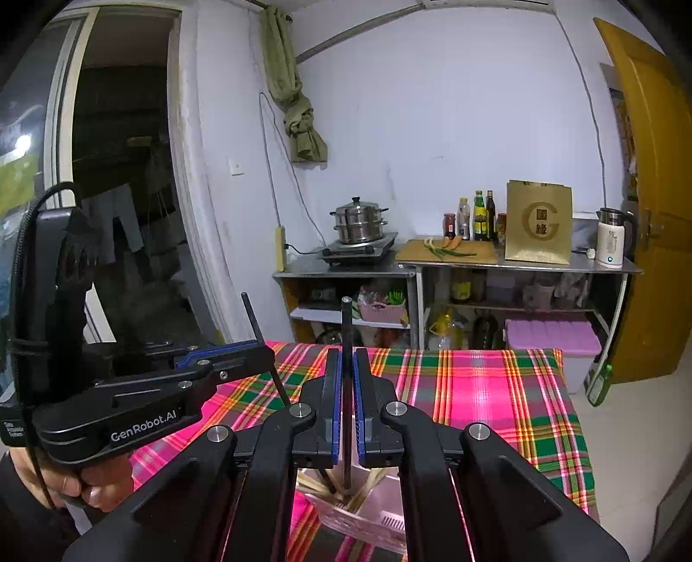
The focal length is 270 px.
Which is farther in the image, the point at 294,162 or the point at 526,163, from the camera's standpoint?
the point at 294,162

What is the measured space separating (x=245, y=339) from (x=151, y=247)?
2214 millimetres

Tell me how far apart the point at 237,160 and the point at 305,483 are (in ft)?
4.264

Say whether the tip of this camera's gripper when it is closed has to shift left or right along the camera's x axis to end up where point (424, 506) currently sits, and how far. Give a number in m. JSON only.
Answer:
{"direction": "right", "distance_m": 0.017}

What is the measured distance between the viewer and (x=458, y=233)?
132.7 centimetres

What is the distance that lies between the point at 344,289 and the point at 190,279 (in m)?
1.174

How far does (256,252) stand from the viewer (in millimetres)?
1265

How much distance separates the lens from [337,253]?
1.247m

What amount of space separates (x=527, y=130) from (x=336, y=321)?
1.478 m

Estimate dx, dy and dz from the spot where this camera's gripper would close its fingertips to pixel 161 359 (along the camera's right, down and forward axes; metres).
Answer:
(-0.116, 0.007, 0.006)

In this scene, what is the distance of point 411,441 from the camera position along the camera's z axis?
65 millimetres

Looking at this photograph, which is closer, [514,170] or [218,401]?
[218,401]

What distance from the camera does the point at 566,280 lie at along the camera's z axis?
102.7cm

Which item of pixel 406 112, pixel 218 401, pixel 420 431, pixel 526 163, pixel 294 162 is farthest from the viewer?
pixel 294 162

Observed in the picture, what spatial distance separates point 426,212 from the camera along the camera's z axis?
139.7 cm

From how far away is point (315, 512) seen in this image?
26.2 centimetres

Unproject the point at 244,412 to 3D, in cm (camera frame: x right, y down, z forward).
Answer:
(-19.7, 24.2, 46.1)

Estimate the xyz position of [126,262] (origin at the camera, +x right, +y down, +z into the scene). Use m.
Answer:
(-2.431, -0.309, 2.230)

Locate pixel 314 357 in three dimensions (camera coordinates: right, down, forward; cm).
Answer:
(-7.0, 15.9, 61.1)

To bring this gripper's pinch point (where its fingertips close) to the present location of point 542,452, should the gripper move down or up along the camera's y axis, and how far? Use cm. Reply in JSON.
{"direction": "down", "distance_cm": 20.3}

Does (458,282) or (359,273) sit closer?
(359,273)

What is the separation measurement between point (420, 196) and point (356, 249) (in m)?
0.521

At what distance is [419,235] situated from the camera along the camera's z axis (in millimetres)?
1470

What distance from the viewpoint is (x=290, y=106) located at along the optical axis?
1.321 metres

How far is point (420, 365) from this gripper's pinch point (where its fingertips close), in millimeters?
441

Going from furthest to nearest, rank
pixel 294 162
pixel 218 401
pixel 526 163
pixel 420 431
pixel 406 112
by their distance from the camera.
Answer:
1. pixel 294 162
2. pixel 406 112
3. pixel 526 163
4. pixel 218 401
5. pixel 420 431

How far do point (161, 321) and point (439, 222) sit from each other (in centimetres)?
302.4
